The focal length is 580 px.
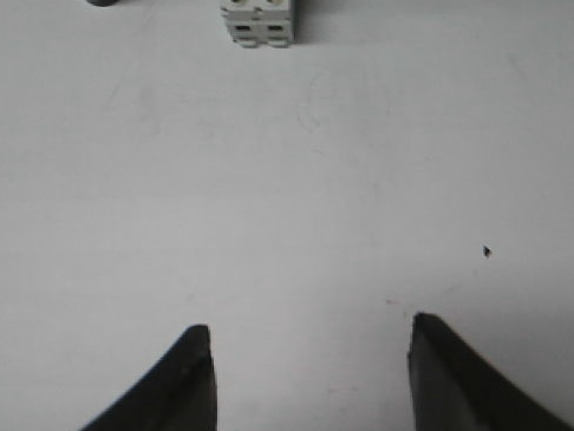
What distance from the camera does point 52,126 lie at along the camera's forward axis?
33.7 cm

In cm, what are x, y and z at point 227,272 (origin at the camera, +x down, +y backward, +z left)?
(3.1, -31.8, 3.2)

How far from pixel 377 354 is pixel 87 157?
19.3 centimetres

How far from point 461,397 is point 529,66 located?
0.949 feet

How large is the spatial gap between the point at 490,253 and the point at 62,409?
240mm

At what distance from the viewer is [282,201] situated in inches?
12.69

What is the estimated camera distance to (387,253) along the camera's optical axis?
314 mm

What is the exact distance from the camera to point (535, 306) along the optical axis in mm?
304

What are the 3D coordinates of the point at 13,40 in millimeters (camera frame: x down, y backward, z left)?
(-102, -347, 159)

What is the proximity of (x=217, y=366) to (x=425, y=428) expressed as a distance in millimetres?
219

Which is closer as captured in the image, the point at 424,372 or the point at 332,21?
the point at 424,372

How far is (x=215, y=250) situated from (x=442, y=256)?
0.123 meters

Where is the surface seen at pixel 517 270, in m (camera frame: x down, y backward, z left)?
(0.030, -0.308, -0.123)

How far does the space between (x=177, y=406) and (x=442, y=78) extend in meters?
0.284

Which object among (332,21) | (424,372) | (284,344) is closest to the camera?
(424,372)

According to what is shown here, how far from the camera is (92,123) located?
336 mm

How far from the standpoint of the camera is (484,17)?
13.08 inches

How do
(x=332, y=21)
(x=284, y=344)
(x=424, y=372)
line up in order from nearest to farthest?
(x=424, y=372)
(x=284, y=344)
(x=332, y=21)

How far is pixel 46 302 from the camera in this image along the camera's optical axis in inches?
12.63

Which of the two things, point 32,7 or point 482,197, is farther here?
point 32,7

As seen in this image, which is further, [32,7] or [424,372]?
[32,7]

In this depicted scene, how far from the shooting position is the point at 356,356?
12.06 inches

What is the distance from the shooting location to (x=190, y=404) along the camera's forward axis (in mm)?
92
